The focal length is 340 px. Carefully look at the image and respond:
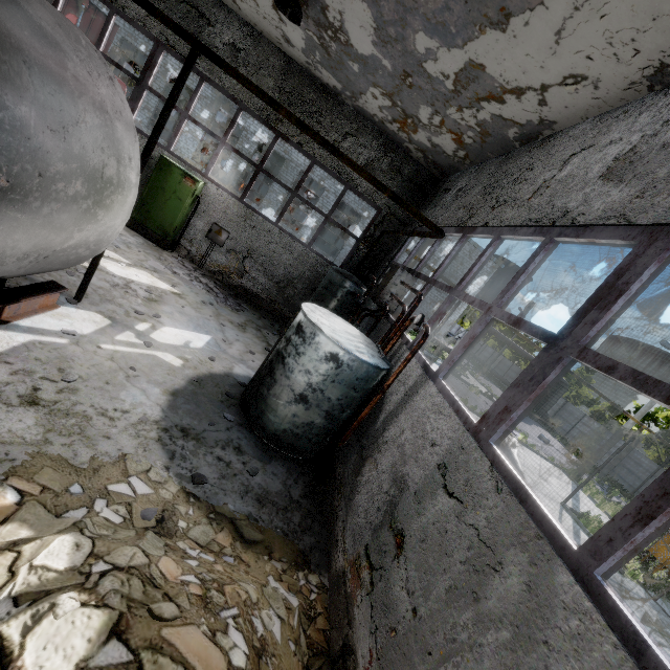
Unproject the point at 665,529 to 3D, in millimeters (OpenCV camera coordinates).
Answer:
(1893, 1113, 1920)

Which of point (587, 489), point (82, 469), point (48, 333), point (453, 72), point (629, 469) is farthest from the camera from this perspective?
point (629, 469)

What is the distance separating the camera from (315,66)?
30.6ft

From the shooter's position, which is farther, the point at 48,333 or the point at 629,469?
the point at 629,469

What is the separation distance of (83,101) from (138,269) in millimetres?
5343

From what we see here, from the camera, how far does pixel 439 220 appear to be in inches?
337

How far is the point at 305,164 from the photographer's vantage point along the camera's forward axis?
32.0 metres

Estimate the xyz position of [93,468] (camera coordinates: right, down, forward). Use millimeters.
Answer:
(-2579, 1426, 3580)

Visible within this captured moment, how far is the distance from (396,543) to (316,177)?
33.8 metres

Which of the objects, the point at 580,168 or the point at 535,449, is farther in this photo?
the point at 535,449

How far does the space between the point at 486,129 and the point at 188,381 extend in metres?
7.57

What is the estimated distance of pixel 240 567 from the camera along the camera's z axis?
141 inches

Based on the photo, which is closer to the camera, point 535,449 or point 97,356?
point 97,356

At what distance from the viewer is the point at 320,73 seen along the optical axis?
9.52 meters

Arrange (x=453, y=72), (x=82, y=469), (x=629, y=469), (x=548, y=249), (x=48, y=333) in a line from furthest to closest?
(x=629, y=469)
(x=453, y=72)
(x=48, y=333)
(x=548, y=249)
(x=82, y=469)

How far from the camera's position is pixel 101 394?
4488 mm

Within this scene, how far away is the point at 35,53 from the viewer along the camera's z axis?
3082 millimetres

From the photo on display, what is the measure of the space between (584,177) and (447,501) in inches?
167

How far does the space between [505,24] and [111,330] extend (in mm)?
7399

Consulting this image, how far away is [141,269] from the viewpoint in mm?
8578

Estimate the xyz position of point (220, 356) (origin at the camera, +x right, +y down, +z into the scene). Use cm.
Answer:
(-248, 46, 724)

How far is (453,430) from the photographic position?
3.69 m

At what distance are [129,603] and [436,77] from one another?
27.8 feet
